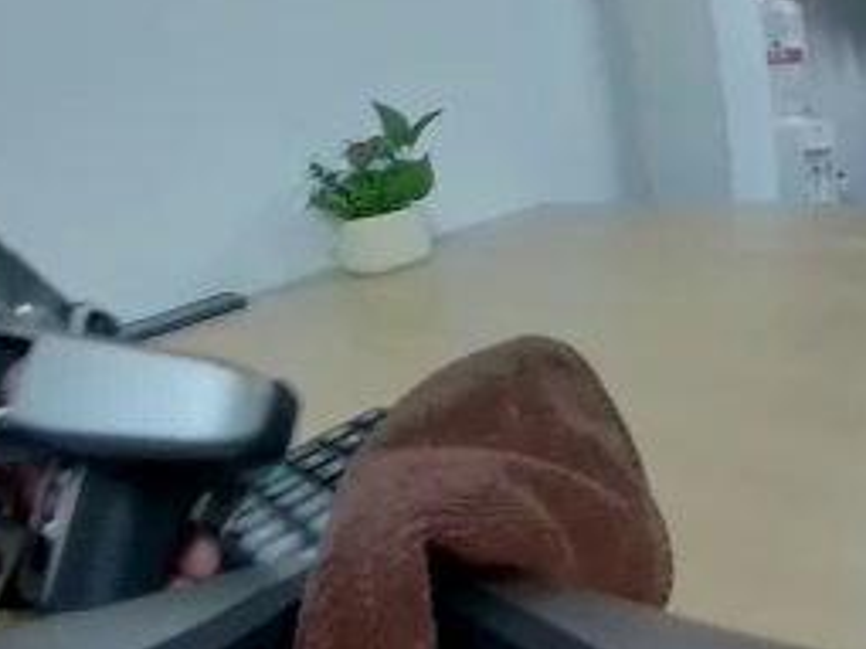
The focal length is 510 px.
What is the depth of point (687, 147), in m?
1.22
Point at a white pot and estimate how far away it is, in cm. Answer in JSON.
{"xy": [399, 239], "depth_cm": 68.1}
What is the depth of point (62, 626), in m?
0.07
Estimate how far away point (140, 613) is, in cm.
6.9
